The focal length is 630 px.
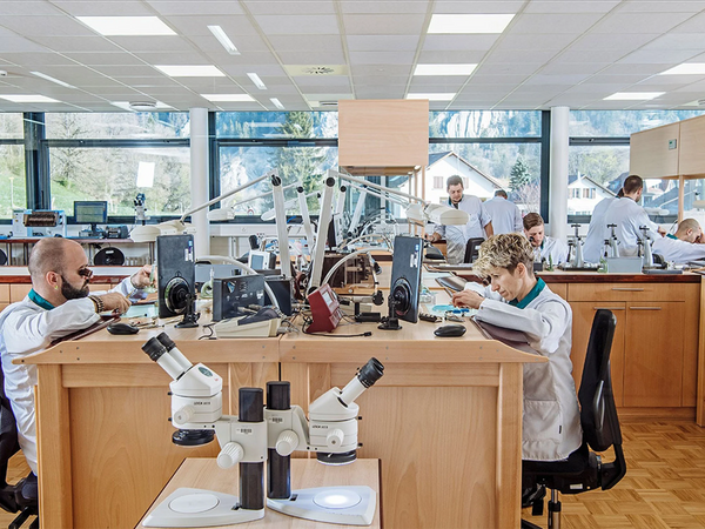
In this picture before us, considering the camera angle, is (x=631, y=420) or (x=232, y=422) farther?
(x=631, y=420)

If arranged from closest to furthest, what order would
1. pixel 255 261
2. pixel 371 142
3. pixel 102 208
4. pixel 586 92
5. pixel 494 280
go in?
pixel 494 280 < pixel 255 261 < pixel 371 142 < pixel 586 92 < pixel 102 208

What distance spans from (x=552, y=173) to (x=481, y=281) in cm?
537

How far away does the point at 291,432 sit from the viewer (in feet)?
4.10

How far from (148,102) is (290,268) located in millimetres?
6546

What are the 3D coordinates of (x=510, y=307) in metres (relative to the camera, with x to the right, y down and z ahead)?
(0.49, 0.13, 1.97)

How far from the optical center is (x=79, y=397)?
1.90 meters

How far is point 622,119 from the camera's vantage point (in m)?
9.15

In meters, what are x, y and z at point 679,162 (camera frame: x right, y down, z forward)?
(2.99, -0.93, 5.77)

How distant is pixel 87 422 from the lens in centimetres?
190

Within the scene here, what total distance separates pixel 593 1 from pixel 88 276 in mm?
3807

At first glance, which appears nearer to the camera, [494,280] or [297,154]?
[494,280]

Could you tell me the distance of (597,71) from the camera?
6.49 meters

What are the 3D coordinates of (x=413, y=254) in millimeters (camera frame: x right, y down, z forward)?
(199, -33, 2074)

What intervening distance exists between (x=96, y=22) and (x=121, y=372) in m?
3.96

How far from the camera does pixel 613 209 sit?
5105 mm

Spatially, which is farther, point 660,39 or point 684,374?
point 660,39

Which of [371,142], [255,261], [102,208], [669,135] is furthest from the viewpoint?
[102,208]

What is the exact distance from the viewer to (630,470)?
3.06 meters

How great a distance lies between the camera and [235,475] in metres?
1.55

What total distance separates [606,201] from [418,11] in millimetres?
2645

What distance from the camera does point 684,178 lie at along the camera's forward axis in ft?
19.9

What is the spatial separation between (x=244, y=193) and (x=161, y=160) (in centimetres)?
133
